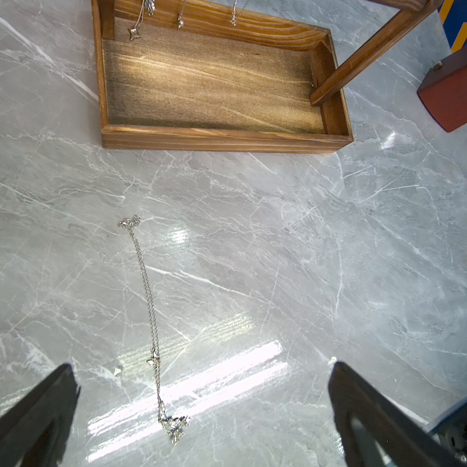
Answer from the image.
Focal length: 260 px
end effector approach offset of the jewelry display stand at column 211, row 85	29.4 centimetres
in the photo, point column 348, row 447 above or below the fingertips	below
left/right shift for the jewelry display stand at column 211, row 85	0.9 centimetres to the right
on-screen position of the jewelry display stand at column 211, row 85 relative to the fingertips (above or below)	above
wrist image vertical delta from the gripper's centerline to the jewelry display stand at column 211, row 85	9.1 centimetres up
